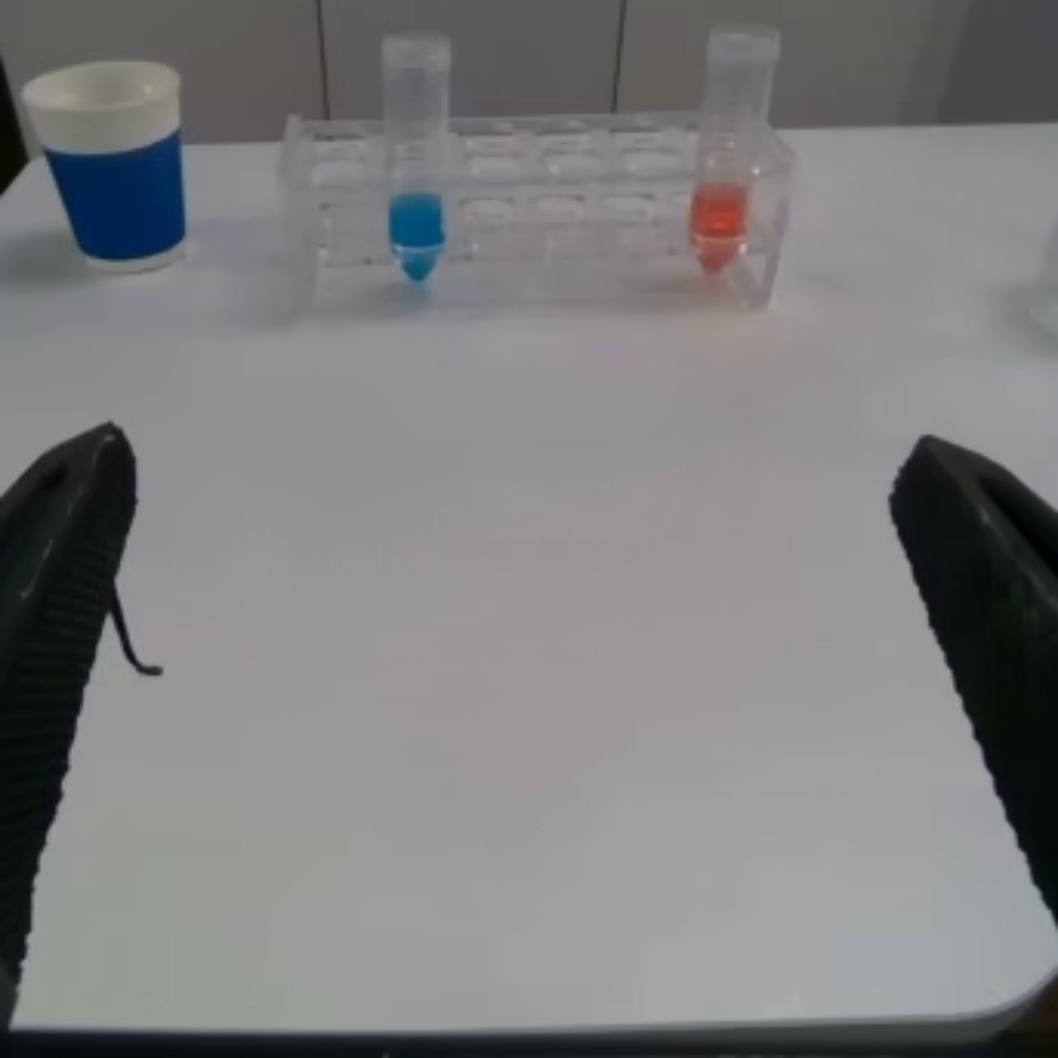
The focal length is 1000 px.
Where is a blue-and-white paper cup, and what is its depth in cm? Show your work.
Pixel: (100, 103)
Edge pixels: (98, 62), (109, 269)
Apparent size = √((109 - 98)² + (269 - 62)²) = 207 px
Real size ≈ 10.7 cm
Depth = focal length · real size / apparent size = 1000 · 10.7 / 207 = 51.7 cm
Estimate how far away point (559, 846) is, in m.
0.270
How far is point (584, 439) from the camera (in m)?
0.410
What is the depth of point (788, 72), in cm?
119.7
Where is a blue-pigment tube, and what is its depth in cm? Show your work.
Pixel: (414, 50)
Edge pixels: (416, 35), (416, 279)
Apparent size = 279 - 35 = 244 px
Real size ≈ 11.0 cm
Depth = focal length · real size / apparent size = 1000 · 11.0 / 244 = 45.1 cm
